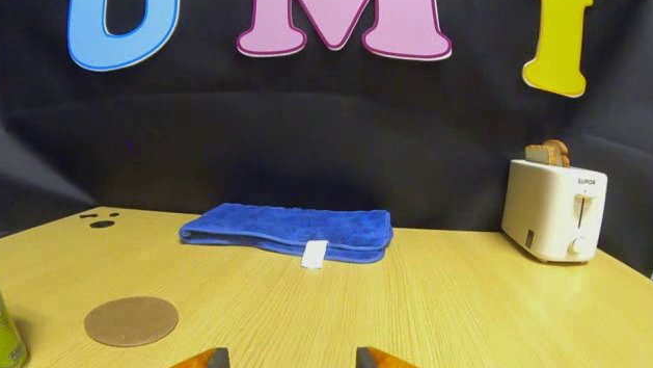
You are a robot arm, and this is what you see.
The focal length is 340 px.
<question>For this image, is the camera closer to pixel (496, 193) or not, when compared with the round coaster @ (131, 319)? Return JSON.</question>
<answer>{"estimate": false}</answer>
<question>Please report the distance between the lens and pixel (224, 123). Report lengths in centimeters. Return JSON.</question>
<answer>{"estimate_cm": 60.7}</answer>
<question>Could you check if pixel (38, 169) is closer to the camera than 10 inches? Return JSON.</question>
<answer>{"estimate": false}</answer>
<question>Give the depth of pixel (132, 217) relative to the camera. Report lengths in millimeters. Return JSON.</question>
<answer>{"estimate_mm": 675}</answer>
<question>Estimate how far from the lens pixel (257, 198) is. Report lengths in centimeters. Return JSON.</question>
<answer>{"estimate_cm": 66.8}</answer>
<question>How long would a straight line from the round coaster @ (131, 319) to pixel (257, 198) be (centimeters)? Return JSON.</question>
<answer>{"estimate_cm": 42.6}</answer>
